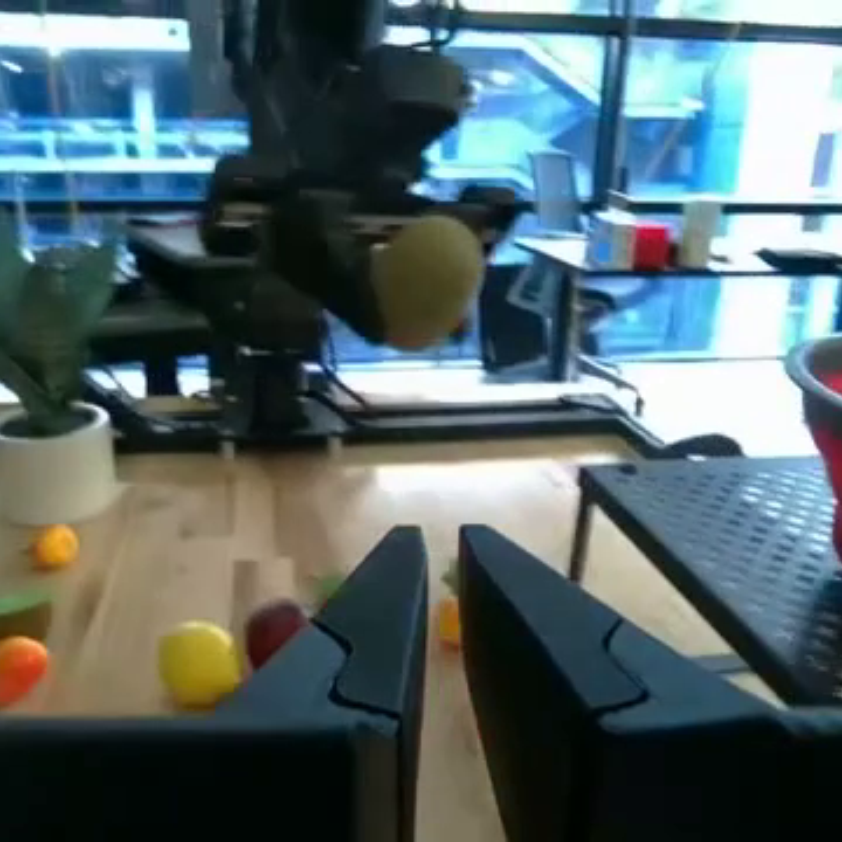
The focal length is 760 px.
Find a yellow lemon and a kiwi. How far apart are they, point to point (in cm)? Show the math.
Yellow lemon: pixel (195, 646), depth ≈ 40.7 cm
Kiwi: pixel (8, 616), depth ≈ 43.5 cm
Offset in the image plane ≈ 11.6 cm
Depth offset = 43.5 - 40.7 = 2.8 cm
Distance = √(offset in the image plane² + depth offset²) = √(11.6² + 2.8²) = 11.9 cm
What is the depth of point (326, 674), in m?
0.064
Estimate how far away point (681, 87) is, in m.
3.362
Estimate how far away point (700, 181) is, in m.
3.497
